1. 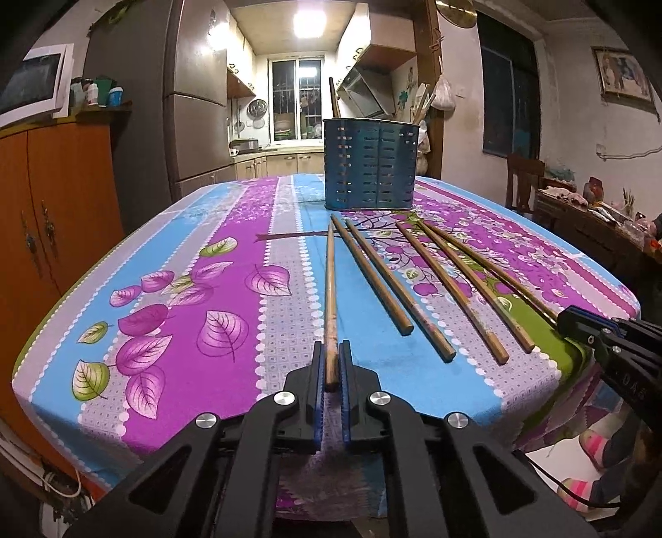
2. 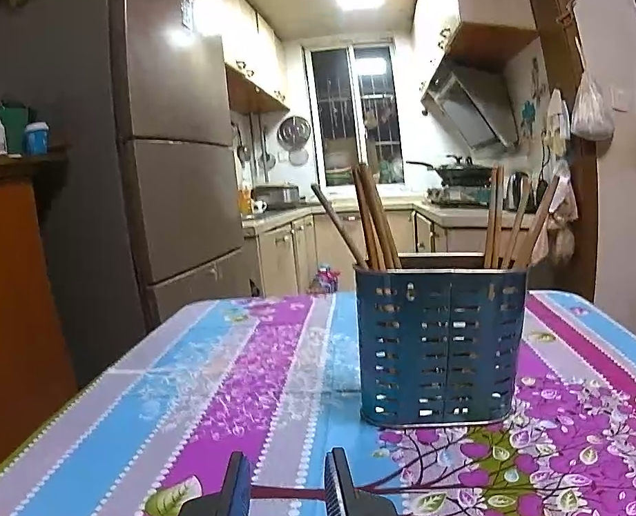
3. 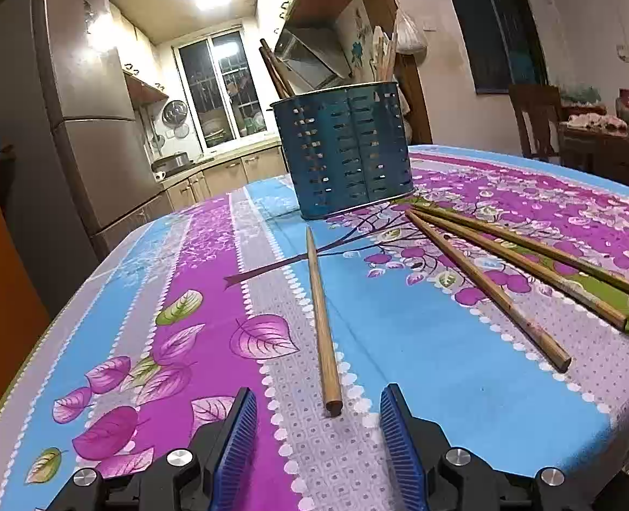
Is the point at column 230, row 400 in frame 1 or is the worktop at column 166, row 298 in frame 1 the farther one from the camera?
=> worktop at column 166, row 298 in frame 1
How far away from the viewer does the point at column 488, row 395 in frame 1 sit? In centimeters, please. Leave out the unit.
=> 10.5
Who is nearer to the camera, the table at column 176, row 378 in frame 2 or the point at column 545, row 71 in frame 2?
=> table at column 176, row 378 in frame 2
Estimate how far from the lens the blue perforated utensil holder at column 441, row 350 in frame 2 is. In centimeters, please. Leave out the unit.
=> 33.7
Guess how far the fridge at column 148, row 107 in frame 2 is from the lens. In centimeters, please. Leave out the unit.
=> 95.1
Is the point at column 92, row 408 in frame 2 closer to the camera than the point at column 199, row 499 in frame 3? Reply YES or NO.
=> NO
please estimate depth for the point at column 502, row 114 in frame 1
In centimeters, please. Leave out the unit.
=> 132.8
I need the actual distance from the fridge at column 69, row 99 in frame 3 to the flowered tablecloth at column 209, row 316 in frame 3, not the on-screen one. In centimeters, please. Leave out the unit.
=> 94.7
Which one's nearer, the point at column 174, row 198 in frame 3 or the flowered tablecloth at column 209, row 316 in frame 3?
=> flowered tablecloth at column 209, row 316 in frame 3
